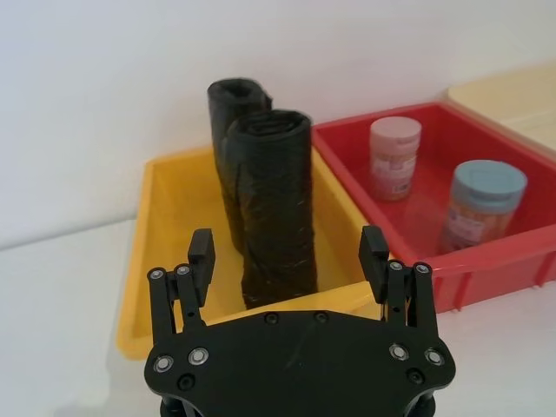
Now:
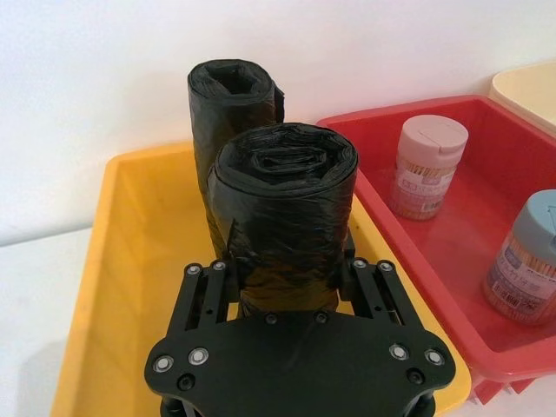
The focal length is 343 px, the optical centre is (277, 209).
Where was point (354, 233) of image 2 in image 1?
[331, 200]
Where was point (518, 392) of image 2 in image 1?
[459, 307]
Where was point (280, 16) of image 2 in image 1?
[271, 51]
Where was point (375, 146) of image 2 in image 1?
[355, 146]
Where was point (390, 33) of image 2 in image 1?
[357, 57]
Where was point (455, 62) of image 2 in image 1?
[414, 76]
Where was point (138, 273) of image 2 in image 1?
[172, 246]
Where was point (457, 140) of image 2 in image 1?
[411, 131]
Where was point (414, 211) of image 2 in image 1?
[388, 193]
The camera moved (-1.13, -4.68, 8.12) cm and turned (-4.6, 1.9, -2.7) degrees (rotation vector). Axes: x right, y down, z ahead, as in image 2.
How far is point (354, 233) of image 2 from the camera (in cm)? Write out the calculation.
Match in image 1: (331, 200)
Lens distortion: small
Corrected for the turn = (331, 200) rotated by (4.6, -1.9, 2.7) degrees = (321, 175)
Disparity in y = 175 - 233 = -58 px
Pixels from centre = 175 - 209 = -34 px
Depth = (focal length * move down - pixels from centre * move ahead) / disparity = (343 * (-4.68) - (-34) * 8.12) / (-58) = (-1605.24 - (-276.08)) / (-58) = -1329.16 / (-58) = 22.9 cm
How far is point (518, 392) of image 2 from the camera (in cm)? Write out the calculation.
Match in image 1: (459, 307)
Lens distortion: small
Corrected for the turn = (459, 307) rotated by (4.6, -1.9, 2.7) degrees = (437, 284)
Disparity in y = 284 - 392 = -108 px
Pixels from centre = 284 - 209 = 75 px
Depth = (focal length * move down - pixels from centre * move ahead) / disparity = (343 * (-4.68) - 75 * 8.12) / (-108) = (-1605.24 - 609) / (-108) = -2214.24 / (-108) = 20.5 cm
